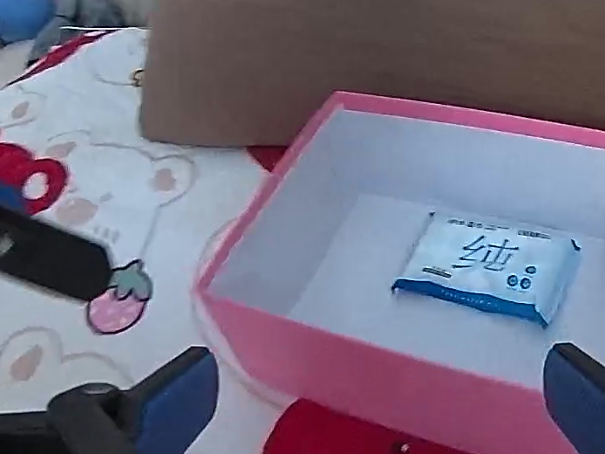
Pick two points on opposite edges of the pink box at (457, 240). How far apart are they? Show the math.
Physical size ~ 22.8 cm
Opposite edges: (418, 437), (483, 111)
Apparent size = sqrt((483 - 418)**2 + (437 - 111)**2) = 332 px
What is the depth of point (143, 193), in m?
0.609
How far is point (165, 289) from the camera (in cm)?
52.3
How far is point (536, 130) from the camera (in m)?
0.443
